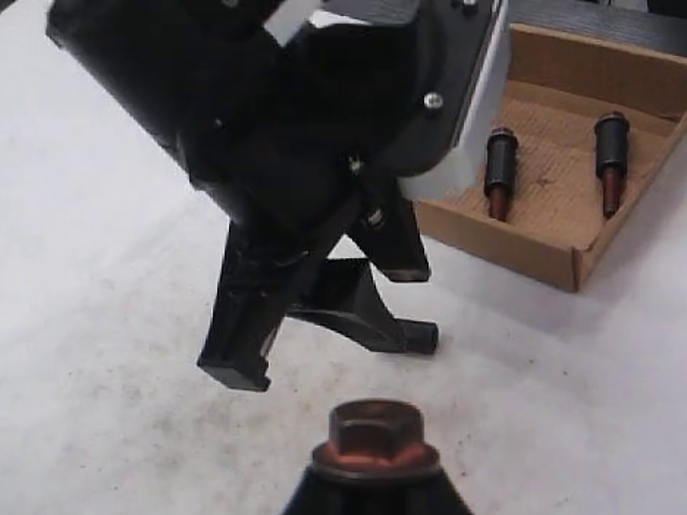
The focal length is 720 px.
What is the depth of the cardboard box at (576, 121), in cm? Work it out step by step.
Physical span ≈ 15.7 cm
Endpoints: (499, 265), (619, 44)
Span in the image = √((619 - 499)² + (265 - 44)²) = 251 px
Distance = focal length · physical span / span in the image = 720 · 15.7 / 251 = 45.0 cm
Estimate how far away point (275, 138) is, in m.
0.23
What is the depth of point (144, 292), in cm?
47.7
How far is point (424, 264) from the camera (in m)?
0.34
